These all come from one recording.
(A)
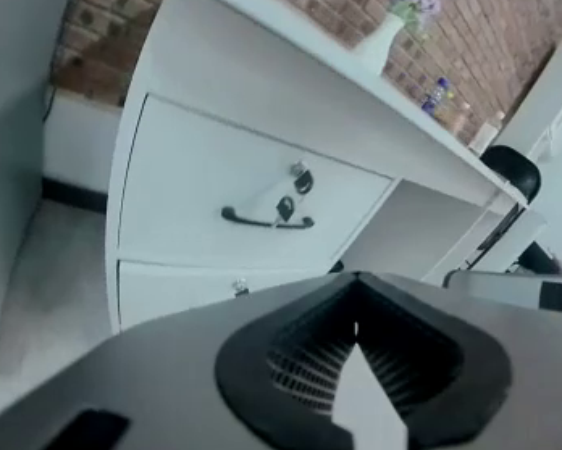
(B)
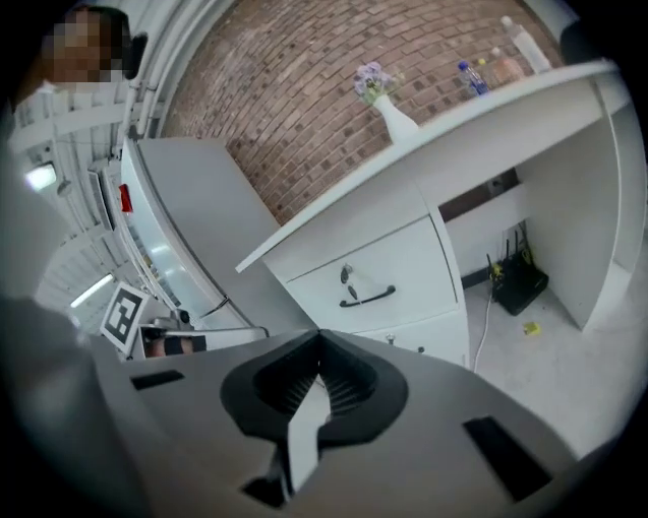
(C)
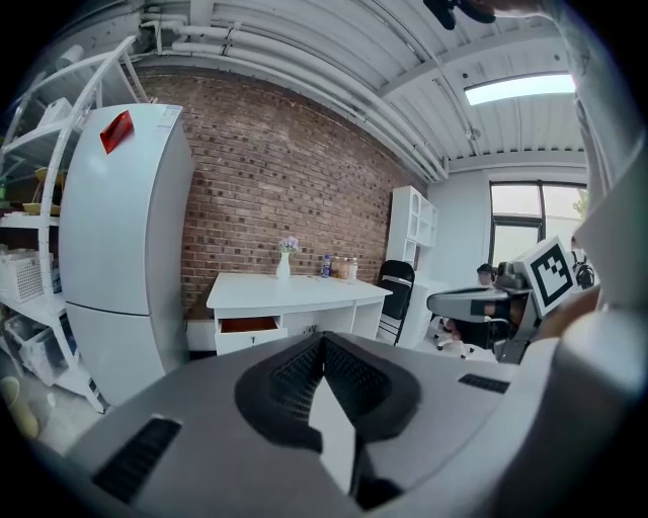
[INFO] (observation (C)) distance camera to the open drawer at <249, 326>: 74.7 cm
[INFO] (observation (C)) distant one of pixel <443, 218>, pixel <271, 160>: pixel <443, 218>
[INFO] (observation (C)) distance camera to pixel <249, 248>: 111.1 cm
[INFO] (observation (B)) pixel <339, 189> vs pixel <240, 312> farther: pixel <240, 312>
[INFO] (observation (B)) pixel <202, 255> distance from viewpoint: 45.2 cm
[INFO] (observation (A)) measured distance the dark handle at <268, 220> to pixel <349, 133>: 13.5 cm
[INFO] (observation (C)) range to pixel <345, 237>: 158.3 cm
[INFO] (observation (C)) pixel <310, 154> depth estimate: 127.4 cm
